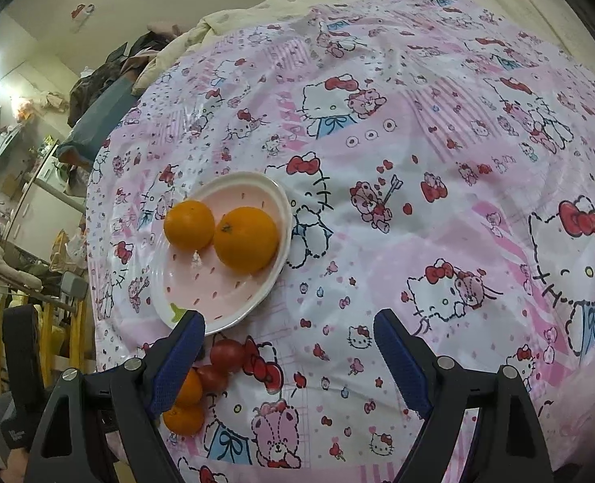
**How far back from the lens is the spot at (351, 245), in cm? Roughly is fine.**
Approximately 21 cm

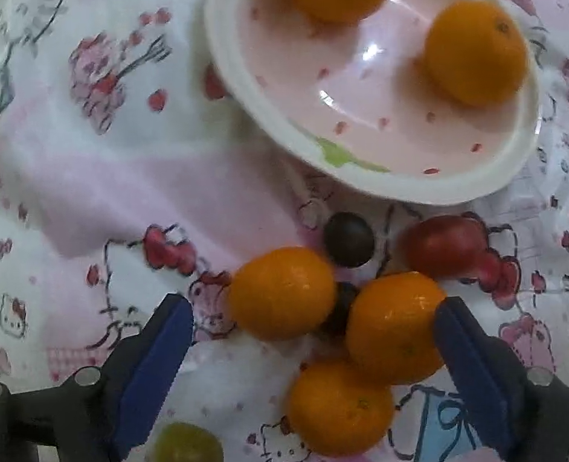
**How far back from the lens is the spot at (493, 302), in cm? Roughly is fine.**
Approximately 17 cm

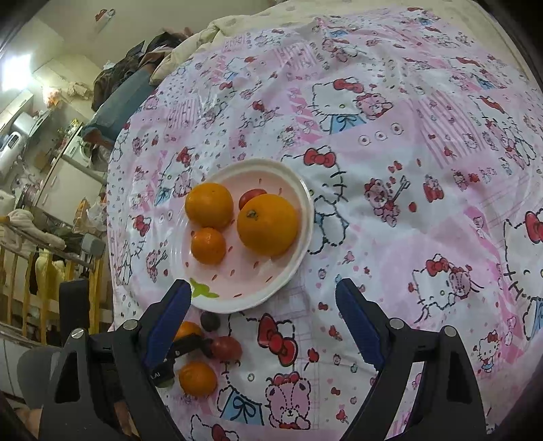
**How far back from the lens is the spot at (204, 373), in cm? Roughly is fine.**
Approximately 18 cm

